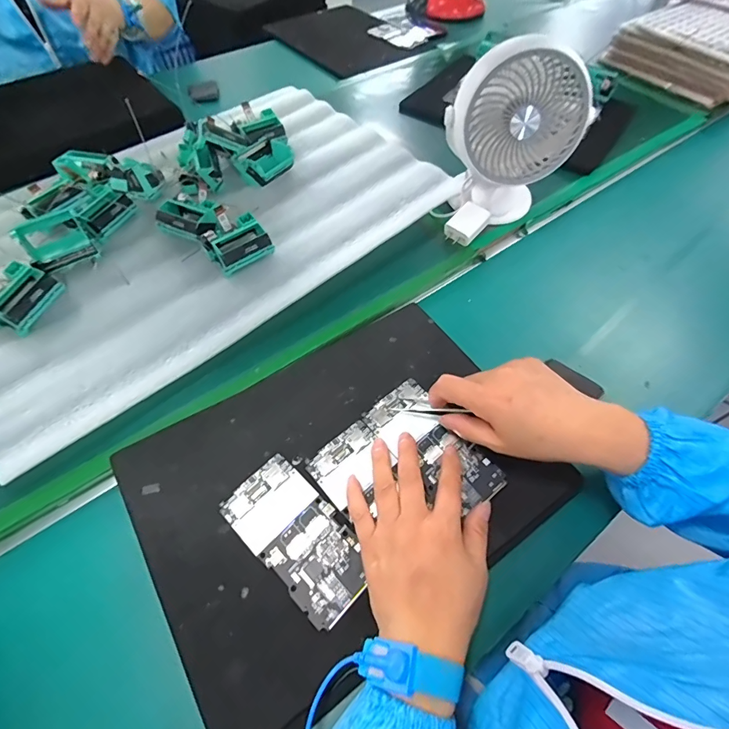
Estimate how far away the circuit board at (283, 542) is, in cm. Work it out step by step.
Edges: (248, 477), (353, 602)
Actual size ≈ 13.4 cm
Apparent size = sqrt((353 - 248)^2 + (602 - 477)^2) = 163 px
Focal length ≈ 410 px
Distance from the camera = focal length * actual size / apparent size = 410 * 13.4 / 163 = 33.7 cm
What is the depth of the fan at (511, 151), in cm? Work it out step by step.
Edges: (581, 58), (444, 235)
Actual size ≈ 26.4 cm
Apparent size = sqrt((581 - 444)^2 + (235 - 58)^2) = 224 px
Distance from the camera = focal length * actual size / apparent size = 410 * 26.4 / 224 = 48.3 cm
